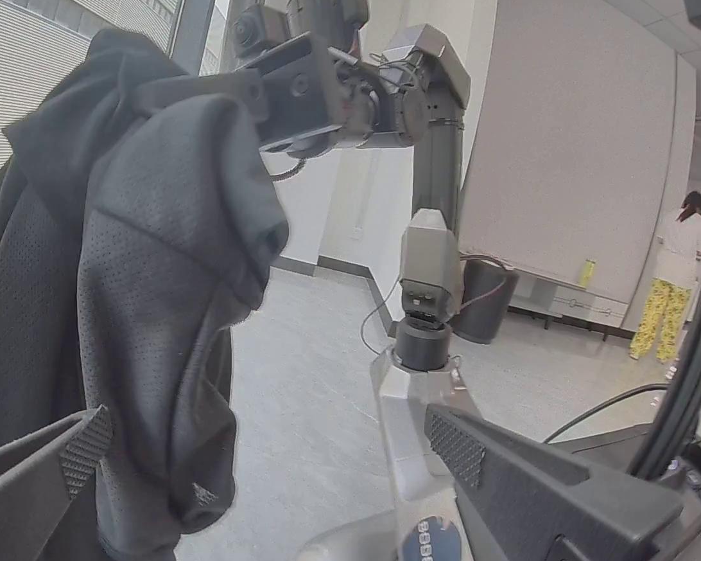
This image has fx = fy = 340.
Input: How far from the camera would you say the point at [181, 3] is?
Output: Maybe 38.9 in.
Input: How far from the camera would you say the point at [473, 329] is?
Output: Maybe 78.2 in.
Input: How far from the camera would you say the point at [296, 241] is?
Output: Maybe 85.2 in.
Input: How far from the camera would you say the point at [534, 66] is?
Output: Maybe 77.1 in.
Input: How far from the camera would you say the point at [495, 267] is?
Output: Maybe 76.3 in.
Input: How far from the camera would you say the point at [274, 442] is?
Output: Maybe 39.2 in.
